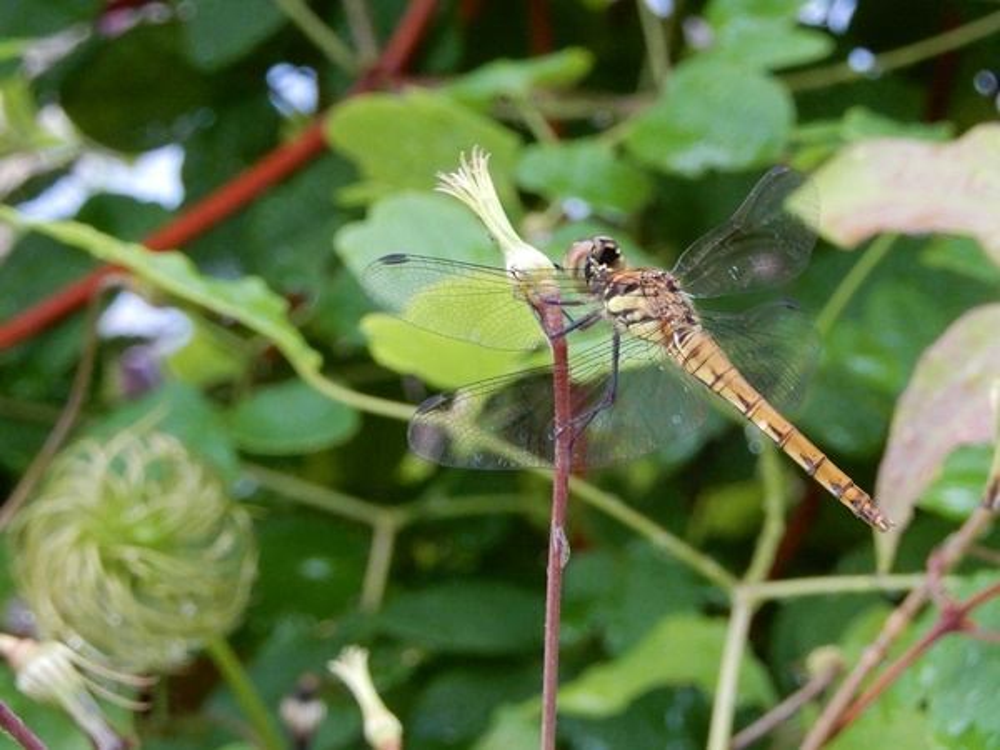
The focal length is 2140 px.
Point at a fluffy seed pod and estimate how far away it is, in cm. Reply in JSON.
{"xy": [134, 552], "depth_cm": 34.4}
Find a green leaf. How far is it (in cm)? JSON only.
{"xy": [664, 669], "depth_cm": 33.2}
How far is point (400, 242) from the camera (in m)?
0.330
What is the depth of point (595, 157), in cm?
36.6
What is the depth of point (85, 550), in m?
0.343
